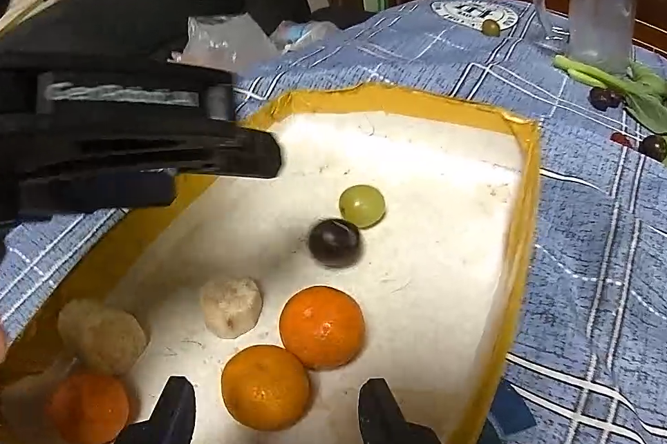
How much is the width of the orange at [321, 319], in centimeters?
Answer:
About 3.5 centimeters, judging by the image.
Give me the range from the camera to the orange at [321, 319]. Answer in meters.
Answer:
Close to 0.170 meters.
